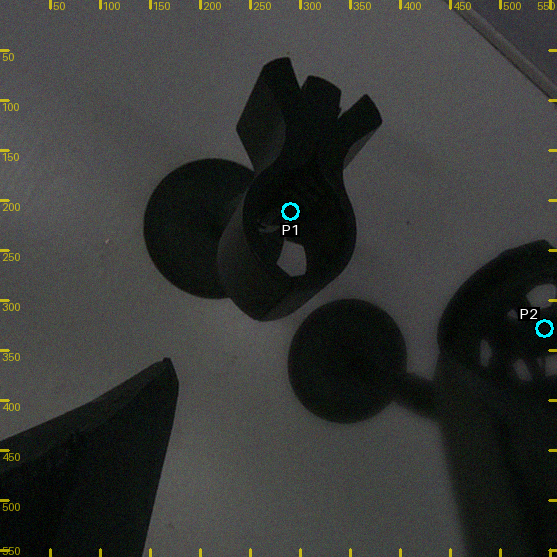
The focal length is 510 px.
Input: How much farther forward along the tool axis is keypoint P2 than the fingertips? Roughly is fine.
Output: 57 millimetres
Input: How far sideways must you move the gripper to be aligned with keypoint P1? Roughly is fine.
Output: left by 9 millimetres
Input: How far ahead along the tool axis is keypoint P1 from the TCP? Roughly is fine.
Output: 91 millimetres
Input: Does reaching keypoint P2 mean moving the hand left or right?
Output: right
